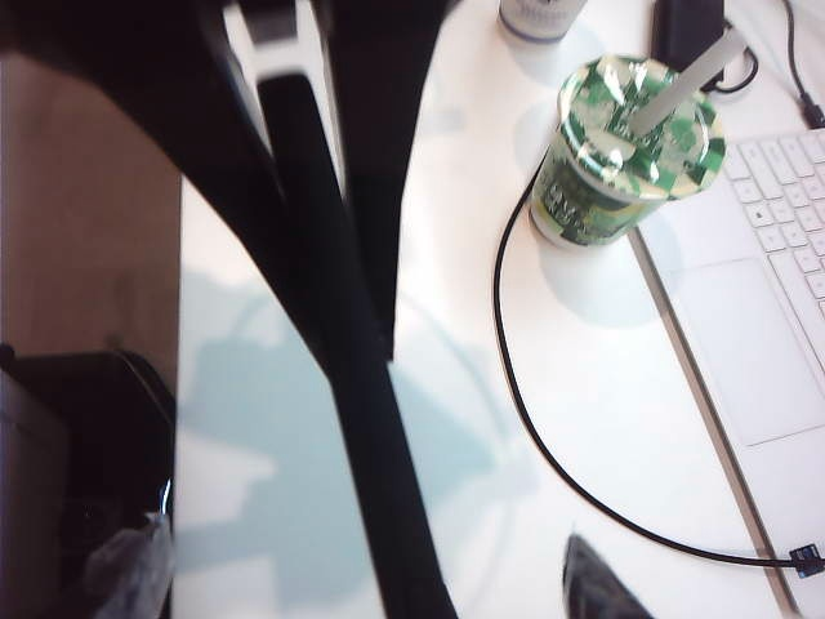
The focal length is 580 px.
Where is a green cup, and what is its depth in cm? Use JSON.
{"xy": [602, 177], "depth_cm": 29.1}
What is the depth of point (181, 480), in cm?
29.5
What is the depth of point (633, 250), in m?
0.39
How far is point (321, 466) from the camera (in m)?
0.31
